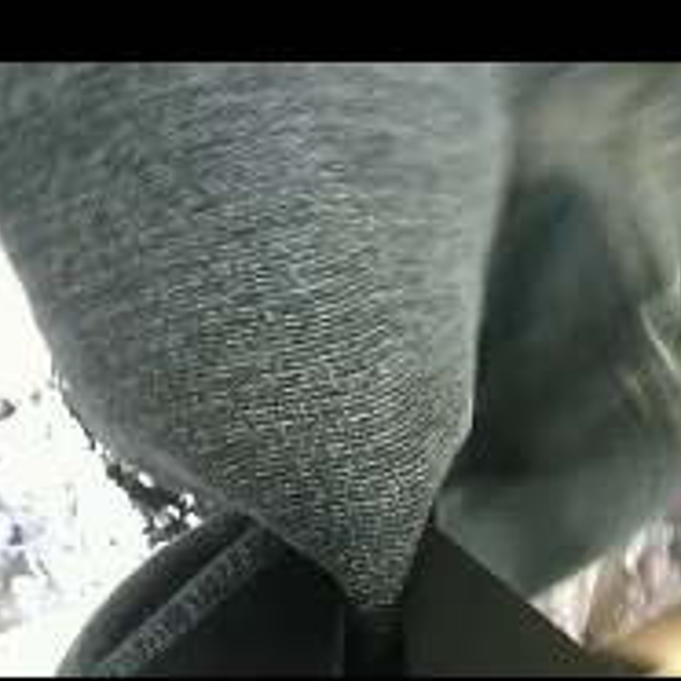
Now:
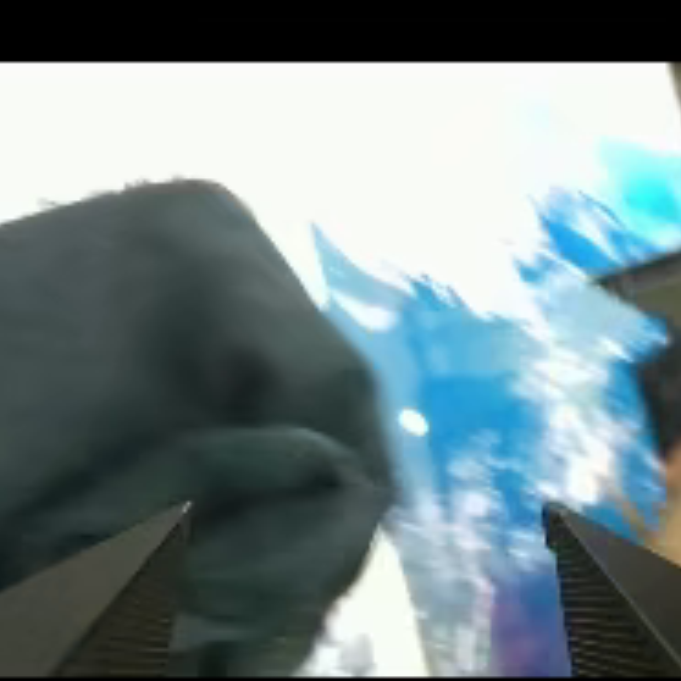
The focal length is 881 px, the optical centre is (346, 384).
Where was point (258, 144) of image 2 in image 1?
out of view
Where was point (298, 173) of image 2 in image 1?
out of view
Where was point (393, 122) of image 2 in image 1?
out of view
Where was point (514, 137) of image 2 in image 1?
out of view
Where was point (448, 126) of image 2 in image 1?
out of view
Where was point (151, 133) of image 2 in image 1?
out of view
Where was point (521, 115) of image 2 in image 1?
out of view
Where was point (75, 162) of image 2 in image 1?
out of view
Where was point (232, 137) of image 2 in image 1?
out of view
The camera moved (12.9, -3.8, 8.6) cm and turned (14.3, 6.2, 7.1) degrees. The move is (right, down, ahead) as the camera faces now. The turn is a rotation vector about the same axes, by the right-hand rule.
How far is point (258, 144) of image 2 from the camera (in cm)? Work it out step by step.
Match in image 1: out of view, so can't triangulate
Depth: about 45.7 cm
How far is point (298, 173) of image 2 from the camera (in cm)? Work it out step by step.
Match in image 1: out of view, so can't triangulate
Depth: about 47.0 cm
